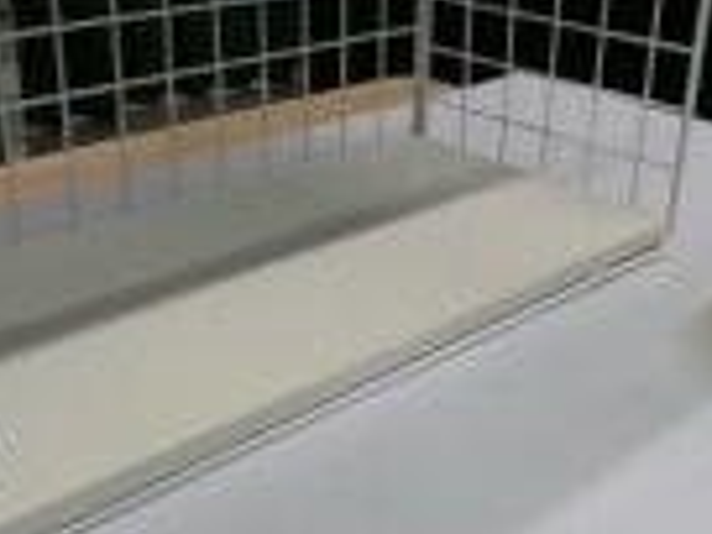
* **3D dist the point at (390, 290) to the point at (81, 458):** 15 centimeters
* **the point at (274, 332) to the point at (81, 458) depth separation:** 7 centimeters
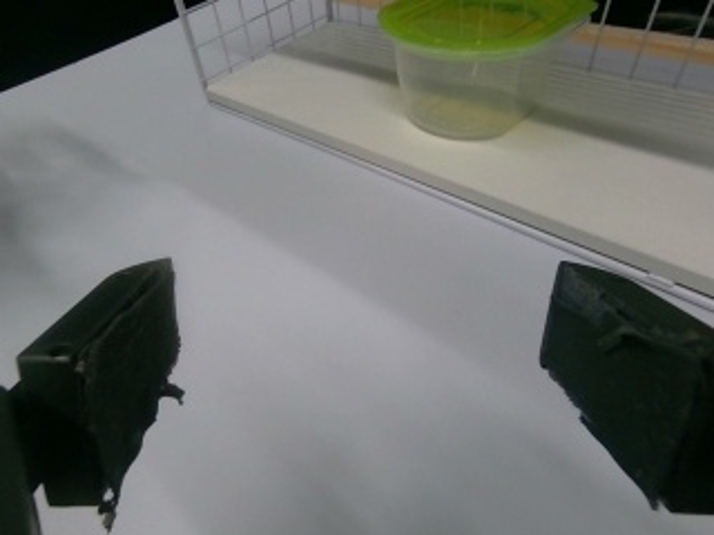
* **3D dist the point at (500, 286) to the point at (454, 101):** 11 centimeters
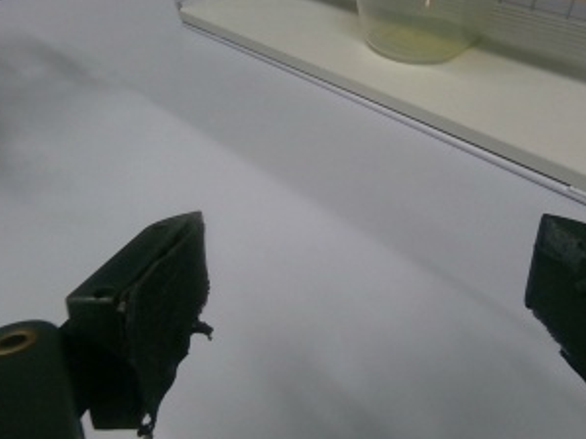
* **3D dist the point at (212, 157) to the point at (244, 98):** 6 centimeters
